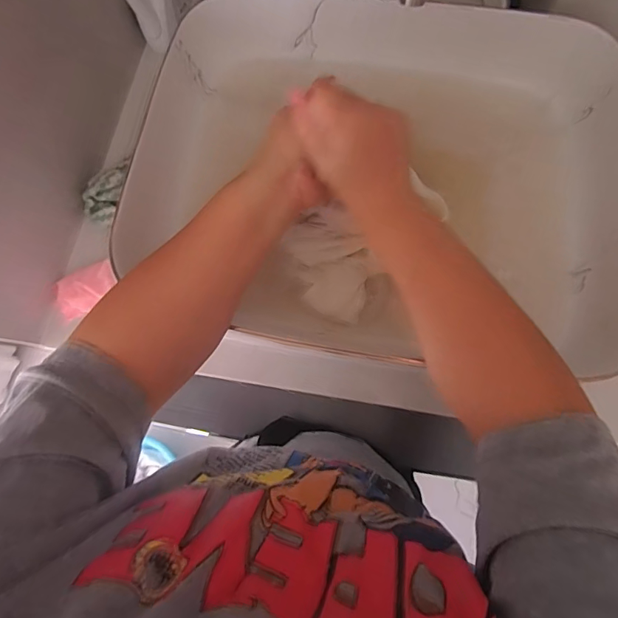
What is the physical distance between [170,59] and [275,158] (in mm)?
228

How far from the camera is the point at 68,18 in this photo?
0.545 m

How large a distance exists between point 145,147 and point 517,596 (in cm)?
45.9

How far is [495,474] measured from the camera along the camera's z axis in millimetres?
301

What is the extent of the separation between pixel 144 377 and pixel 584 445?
0.980 feet

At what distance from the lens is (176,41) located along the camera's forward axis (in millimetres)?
456

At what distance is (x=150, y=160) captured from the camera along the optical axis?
0.450 meters

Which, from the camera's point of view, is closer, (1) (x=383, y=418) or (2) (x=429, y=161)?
(2) (x=429, y=161)

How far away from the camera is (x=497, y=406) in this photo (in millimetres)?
312

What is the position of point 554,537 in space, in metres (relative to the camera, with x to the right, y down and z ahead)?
(0.136, 0.123, 0.257)

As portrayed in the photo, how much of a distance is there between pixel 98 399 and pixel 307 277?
0.223 meters

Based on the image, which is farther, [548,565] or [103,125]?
[103,125]

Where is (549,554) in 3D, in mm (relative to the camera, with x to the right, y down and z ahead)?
(127, 126, 248)

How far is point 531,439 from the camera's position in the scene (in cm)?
29.2

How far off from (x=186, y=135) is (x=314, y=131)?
253mm

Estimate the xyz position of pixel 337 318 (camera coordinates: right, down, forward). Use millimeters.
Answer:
(31, 6, 464)

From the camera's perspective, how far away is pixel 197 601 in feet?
0.807

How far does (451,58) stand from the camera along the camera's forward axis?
1.569 ft

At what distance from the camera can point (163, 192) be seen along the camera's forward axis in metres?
0.477

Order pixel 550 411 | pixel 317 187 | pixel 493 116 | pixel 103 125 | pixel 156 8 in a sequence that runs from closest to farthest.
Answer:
pixel 550 411 → pixel 317 187 → pixel 493 116 → pixel 156 8 → pixel 103 125

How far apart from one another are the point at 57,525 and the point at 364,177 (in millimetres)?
283

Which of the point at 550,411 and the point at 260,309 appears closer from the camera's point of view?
the point at 550,411

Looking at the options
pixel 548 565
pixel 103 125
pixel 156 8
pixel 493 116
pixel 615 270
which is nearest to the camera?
pixel 548 565
